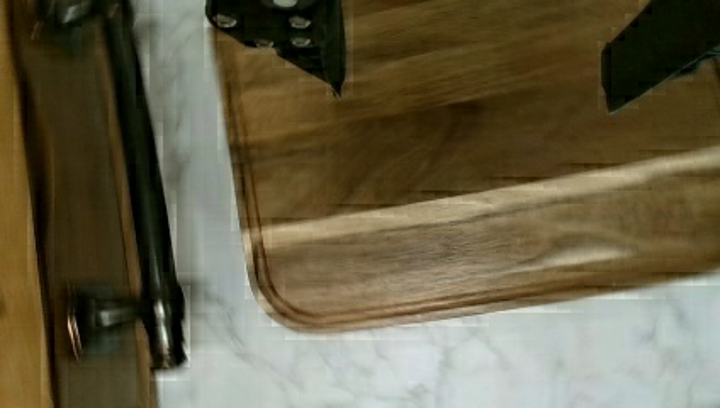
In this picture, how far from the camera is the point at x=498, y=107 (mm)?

414 millimeters.

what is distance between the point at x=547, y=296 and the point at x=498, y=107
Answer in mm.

150 millimeters.

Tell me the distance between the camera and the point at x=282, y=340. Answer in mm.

410 millimeters.

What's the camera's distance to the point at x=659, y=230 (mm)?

397 millimeters.

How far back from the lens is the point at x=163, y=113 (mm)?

436 millimeters.

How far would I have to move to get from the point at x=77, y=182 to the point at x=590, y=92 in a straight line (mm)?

384 millimeters.

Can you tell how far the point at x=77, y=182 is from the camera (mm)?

359 millimeters.

